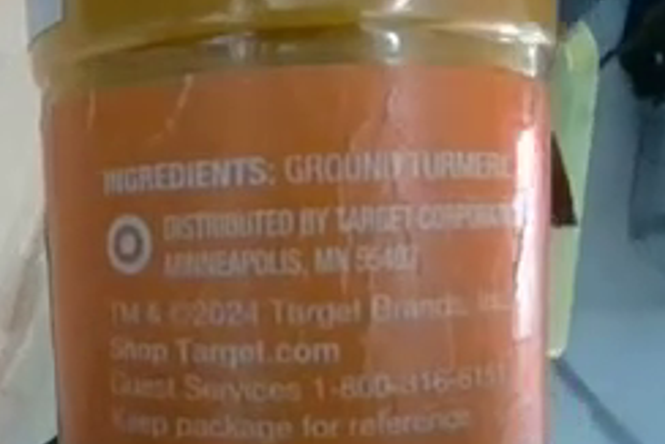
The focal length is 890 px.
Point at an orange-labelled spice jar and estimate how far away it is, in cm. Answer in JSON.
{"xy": [290, 290], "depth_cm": 6.2}
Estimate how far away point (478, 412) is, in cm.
6.5
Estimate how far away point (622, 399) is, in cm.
293.3
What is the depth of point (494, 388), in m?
0.066
